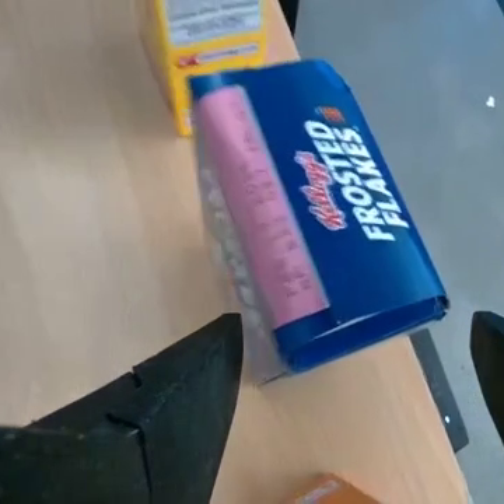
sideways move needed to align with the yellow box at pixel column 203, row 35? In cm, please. 5.4 cm to the left
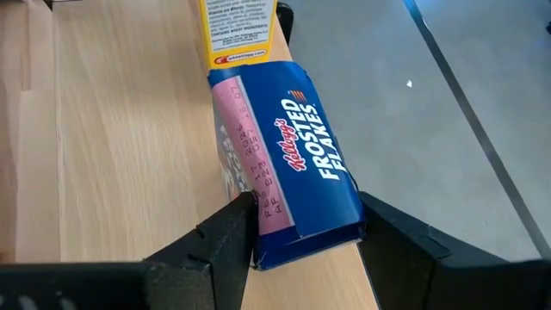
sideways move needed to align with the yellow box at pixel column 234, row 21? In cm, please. 3.6 cm to the left
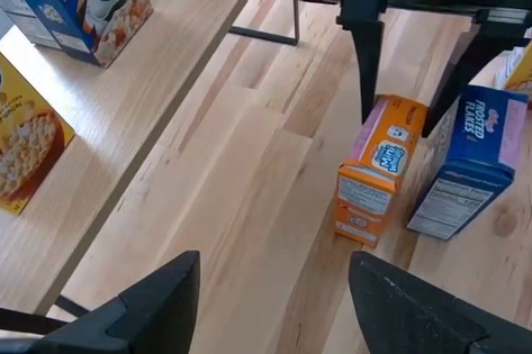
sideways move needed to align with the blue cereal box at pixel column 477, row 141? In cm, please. 14.0 cm to the right
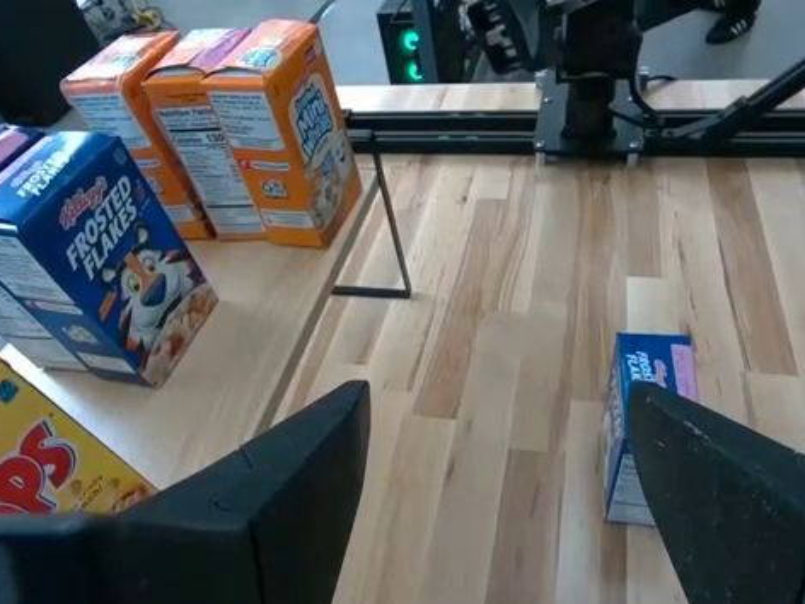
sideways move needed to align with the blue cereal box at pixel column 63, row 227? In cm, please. 18.8 cm to the left
